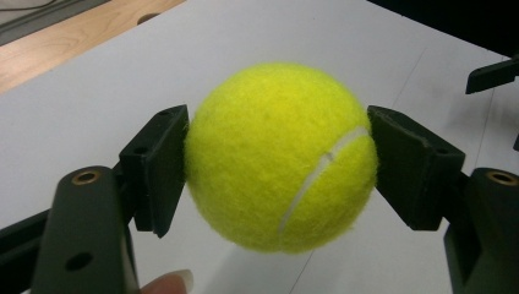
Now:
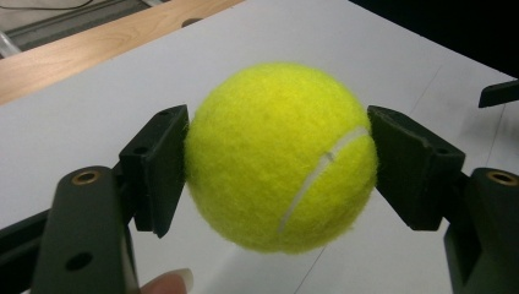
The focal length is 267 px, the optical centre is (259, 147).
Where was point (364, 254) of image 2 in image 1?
[343, 280]
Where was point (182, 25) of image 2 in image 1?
[138, 22]
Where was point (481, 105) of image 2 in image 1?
[469, 92]
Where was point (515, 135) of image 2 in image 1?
[507, 120]
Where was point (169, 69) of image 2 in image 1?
[118, 76]
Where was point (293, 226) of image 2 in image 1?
moved
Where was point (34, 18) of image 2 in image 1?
out of view
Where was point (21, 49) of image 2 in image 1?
out of view
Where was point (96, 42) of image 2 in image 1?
[36, 49]
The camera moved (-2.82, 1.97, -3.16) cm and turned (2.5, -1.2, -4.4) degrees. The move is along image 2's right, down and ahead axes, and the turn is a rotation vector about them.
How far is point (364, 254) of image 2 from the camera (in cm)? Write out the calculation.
Same point in image 1: (343, 280)
Lens distortion: small
Without the rotation = (343, 280) rotated by (-2.5, 1.2, 4.4) degrees = (340, 302)
Disparity in y = 302 - 254 = 48 px
Pixels from centre = 302 - 147 = 155 px
Depth = (focal length * move down - pixels from centre * move ahead) / disparity = (267 * 1.97 - 155 * (-3.16)) / 48 = (525.99 - (-489.8)) / 48 = 1015.79 / 48 = 21.2 cm
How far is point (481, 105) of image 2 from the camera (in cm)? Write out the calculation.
Same point in image 1: (469, 92)
Lens distortion: small
Without the rotation = (469, 92) rotated by (-2.5, 1.2, 4.4) degrees = (480, 120)
Disparity in y = 120 - 105 = 15 px
Pixels from centre = 120 - 147 = -27 px
Depth = (focal length * move down - pixels from centre * move ahead) / disparity = (267 * 1.97 - (-27) * (-3.16)) / 15 = (525.99 - 85.32) / 15 = 440.67 / 15 = 29.4 cm
